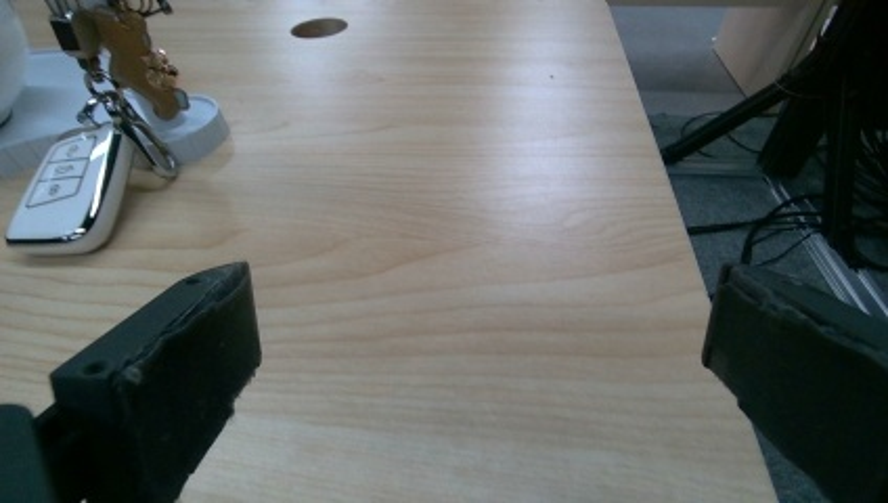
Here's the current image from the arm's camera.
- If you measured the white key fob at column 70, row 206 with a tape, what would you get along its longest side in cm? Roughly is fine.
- Measured end to end, the white key fob at column 70, row 206 is approximately 7 centimeters.
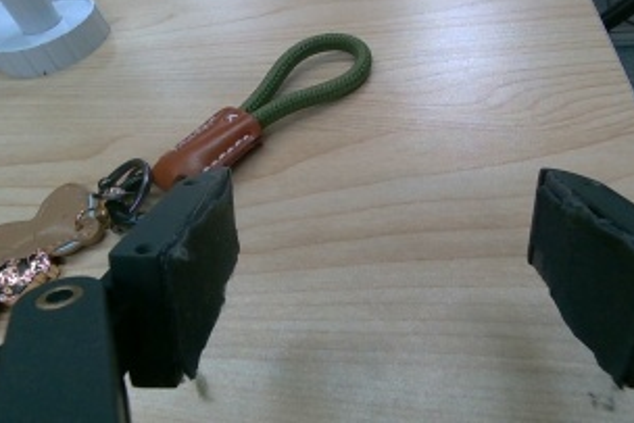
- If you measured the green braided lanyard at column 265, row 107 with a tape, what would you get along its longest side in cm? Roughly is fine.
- Measured end to end, the green braided lanyard at column 265, row 107 is approximately 6 centimeters.
